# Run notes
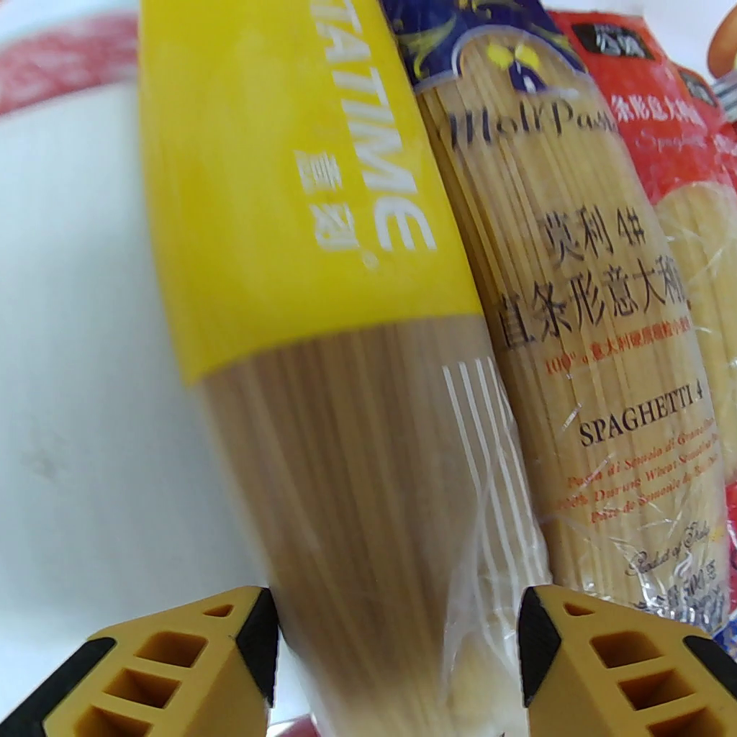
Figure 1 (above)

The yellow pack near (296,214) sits 8.0 cm from the gripper's fingertips.
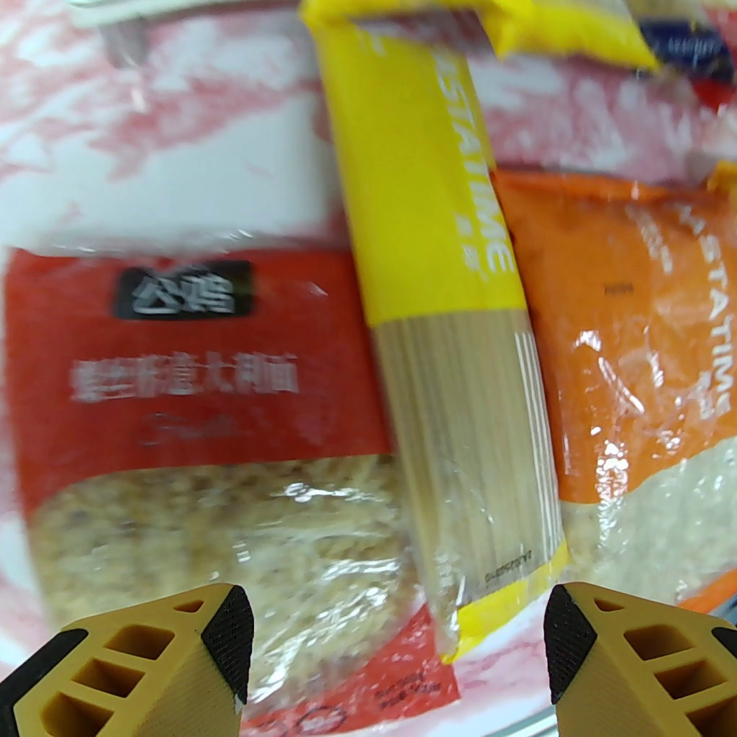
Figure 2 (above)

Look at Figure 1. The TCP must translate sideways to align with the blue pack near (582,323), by 5.6 cm right.
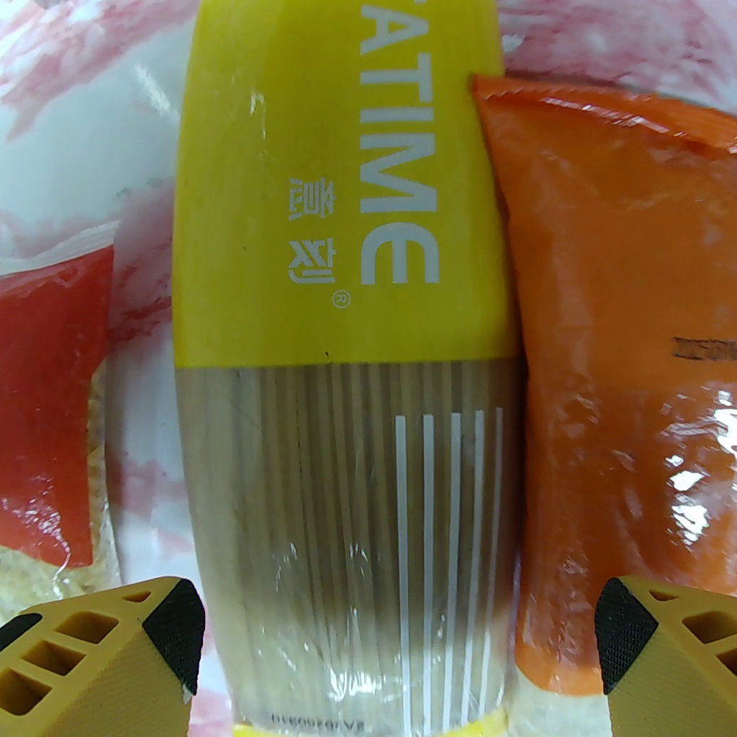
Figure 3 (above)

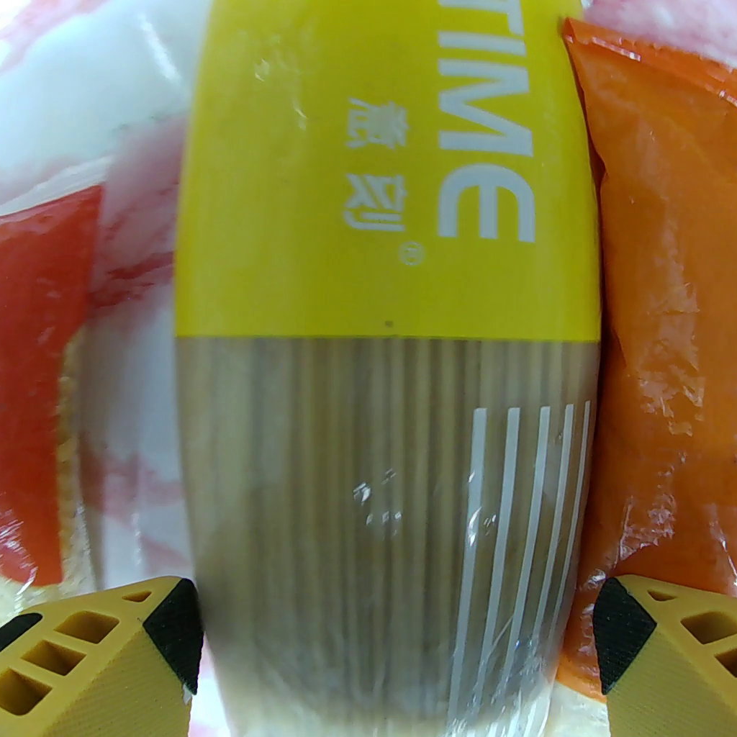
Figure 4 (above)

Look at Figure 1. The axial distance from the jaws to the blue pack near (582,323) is 4.9 cm.
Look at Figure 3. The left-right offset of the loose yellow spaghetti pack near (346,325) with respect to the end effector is 0.3 cm left.
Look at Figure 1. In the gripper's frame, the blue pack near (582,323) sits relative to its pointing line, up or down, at 3.9 cm up.
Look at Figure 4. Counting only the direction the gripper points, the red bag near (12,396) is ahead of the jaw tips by 0.6 cm.
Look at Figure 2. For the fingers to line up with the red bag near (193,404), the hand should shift 5.3 cm left.
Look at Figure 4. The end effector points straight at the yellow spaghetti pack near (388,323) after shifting 0.4 cm right and 5.7 cm up.
